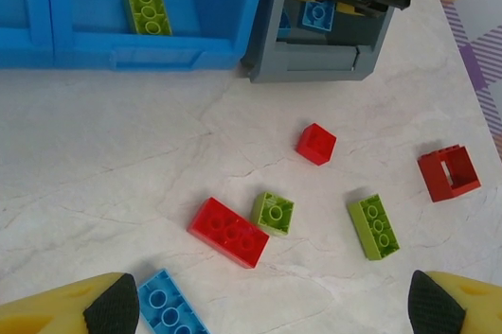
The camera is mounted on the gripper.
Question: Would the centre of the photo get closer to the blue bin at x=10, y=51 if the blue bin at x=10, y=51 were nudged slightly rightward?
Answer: Yes.

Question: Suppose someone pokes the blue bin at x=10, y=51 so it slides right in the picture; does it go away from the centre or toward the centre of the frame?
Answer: Toward the centre.

